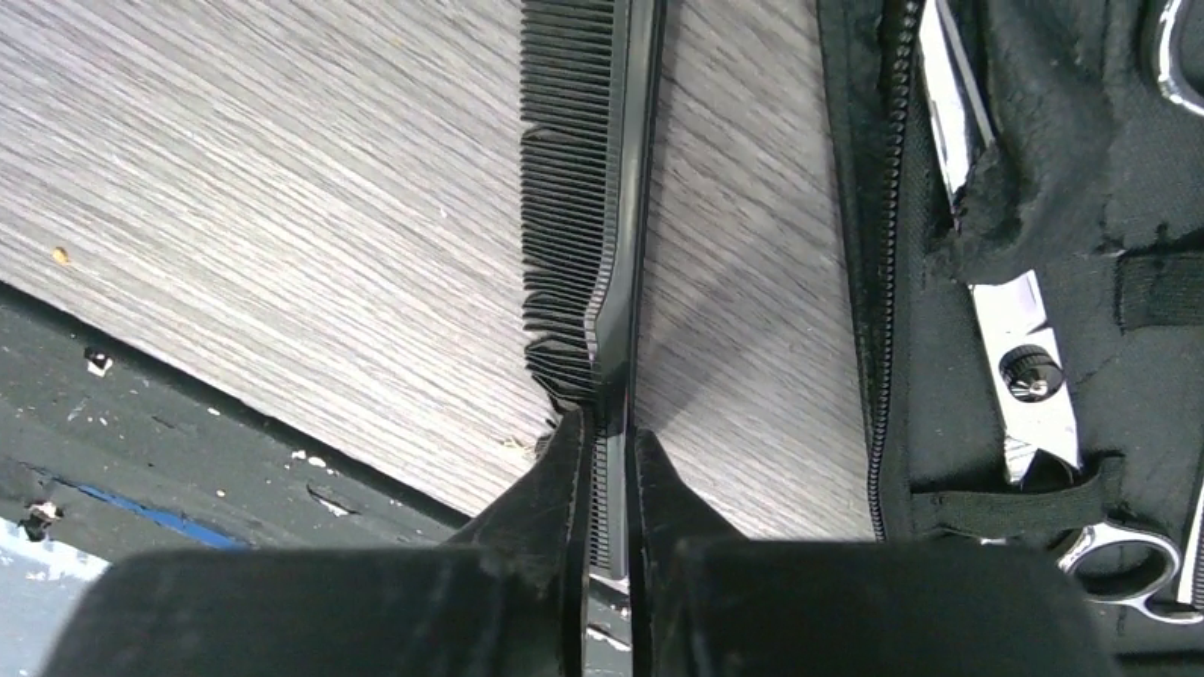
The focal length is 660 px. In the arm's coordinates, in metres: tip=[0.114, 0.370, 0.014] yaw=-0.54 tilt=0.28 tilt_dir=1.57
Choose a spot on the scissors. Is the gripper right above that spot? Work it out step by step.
Scissors: pixel (1019, 341)
Where the gripper would land: (619, 424)
Error right in the image ≈ 0.071 m
Error up in the image ≈ 0.040 m
Image right, in the arm's axes = (cos(yaw), sin(yaw)) = (cos(-0.54), sin(-0.54)) = (0.858, -0.514)
Image up, in the arm's axes = (-sin(yaw), cos(yaw)) = (0.514, 0.858)
Move = error right * image right + error up * image up = 0.071 * (0.858, -0.514) + 0.040 * (0.514, 0.858) = (0.081, -0.002) m
Target = tip + move = (0.114, 0.370) + (0.081, -0.002) = (0.195, 0.368) m
Distance to move = sqrt(0.081^2 + (-0.002)^2) = 0.081 m
Lined up (within 0.02 m)? 0.081 >= 0.02, so no
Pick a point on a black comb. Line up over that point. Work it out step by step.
Black comb: pixel (591, 38)
Where the gripper would land: (619, 424)
Error right in the image ≈ -0.005 m
Error up in the image ≈ 0.084 m
Image right, in the arm's axes = (cos(yaw), sin(yaw)) = (cos(-0.54), sin(-0.54)) = (0.858, -0.514)
Image up, in the arm's axes = (-sin(yaw), cos(yaw)) = (0.514, 0.858)
Move = error right * image right + error up * image up = -0.005 * (0.858, -0.514) + 0.084 * (0.514, 0.858) = (0.039, 0.075) m
Target = tip + move = (0.114, 0.370) + (0.039, 0.075) = (0.153, 0.445) m
Distance to move = sqrt(0.039^2 + 0.075^2) = 0.085 m
Lined up to begin with (within 0.02 m)? 0.085 >= 0.02, so no
